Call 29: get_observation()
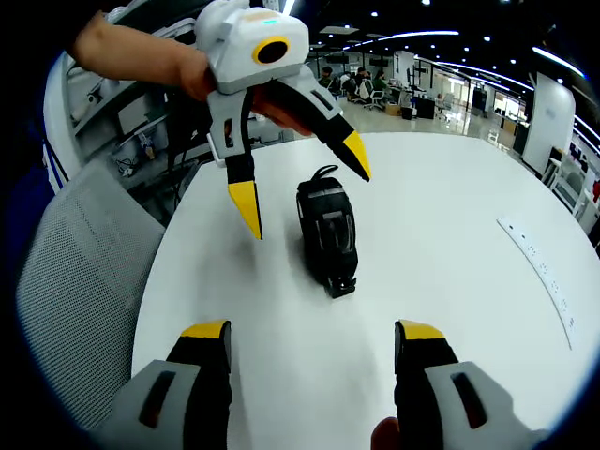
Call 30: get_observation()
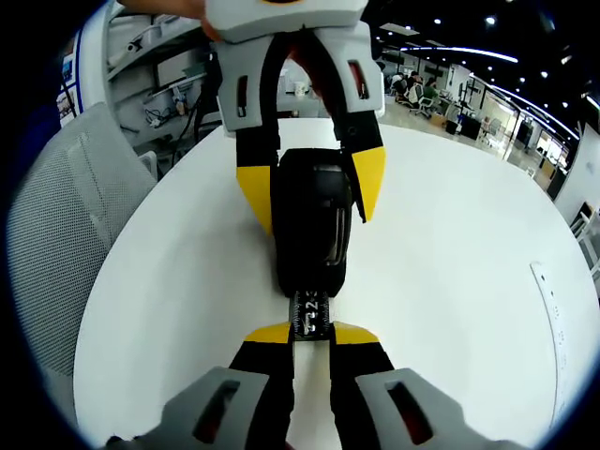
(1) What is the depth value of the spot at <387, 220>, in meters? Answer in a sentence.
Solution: Along the camera's viewing axis, the spot at <387, 220> is 0.198 m out.
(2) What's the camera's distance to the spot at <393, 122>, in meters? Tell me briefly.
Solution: The spot at <393, 122> is at a depth of 3.082 m.
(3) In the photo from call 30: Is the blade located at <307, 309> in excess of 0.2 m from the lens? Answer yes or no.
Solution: No
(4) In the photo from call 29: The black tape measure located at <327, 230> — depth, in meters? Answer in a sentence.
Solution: The black tape measure located at <327, 230> appears at a camera distance of 0.168 m.
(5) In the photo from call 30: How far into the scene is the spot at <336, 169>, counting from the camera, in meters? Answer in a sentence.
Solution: The spot at <336, 169> appears at a camera distance of 0.107 m.
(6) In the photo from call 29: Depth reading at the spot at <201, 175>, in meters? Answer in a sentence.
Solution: The image puts the spot at <201, 175> at a depth of 0.441 m.
